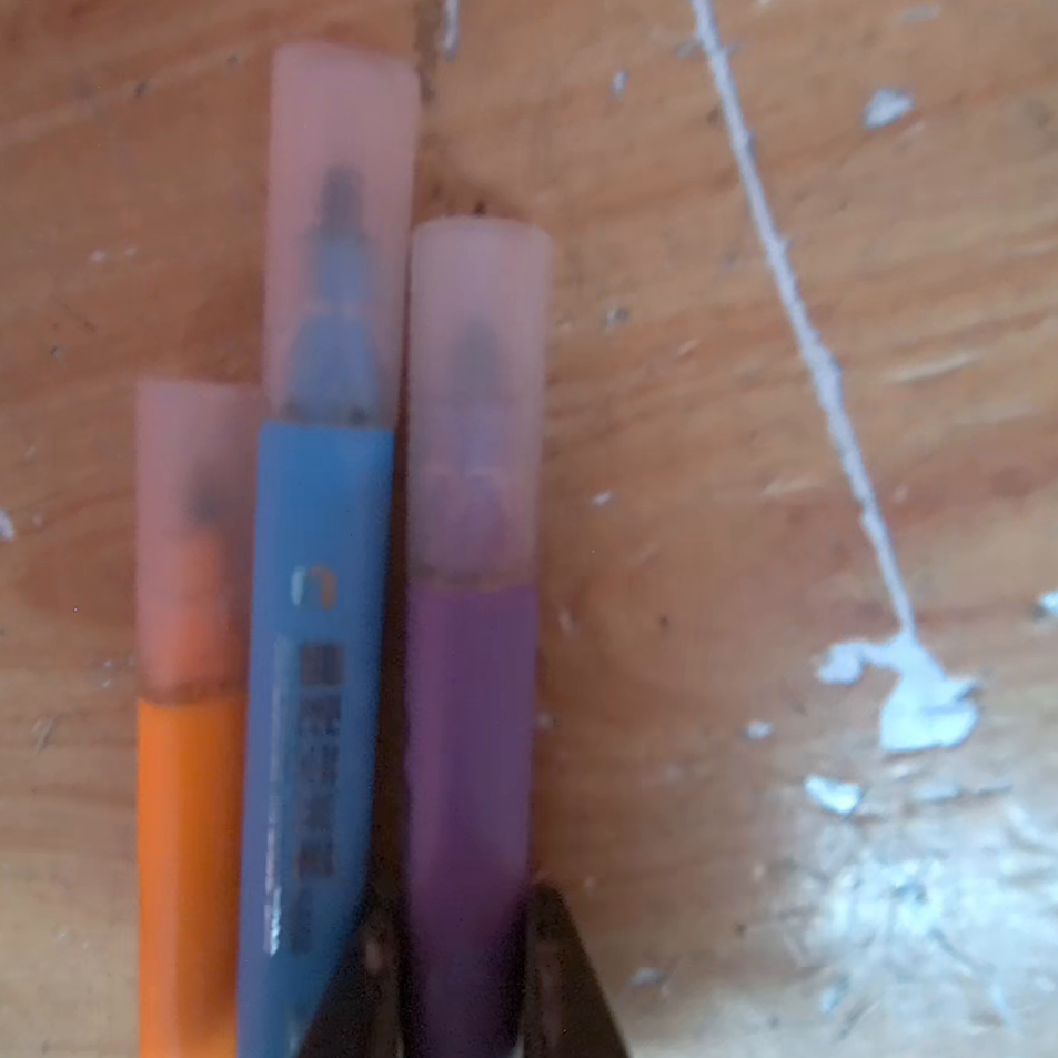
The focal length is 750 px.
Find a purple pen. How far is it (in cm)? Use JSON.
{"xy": [476, 325], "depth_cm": 8.0}
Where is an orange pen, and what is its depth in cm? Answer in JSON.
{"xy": [195, 427], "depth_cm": 8.8}
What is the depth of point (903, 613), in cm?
8.4
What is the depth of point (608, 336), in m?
0.087
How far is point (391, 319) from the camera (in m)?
0.083
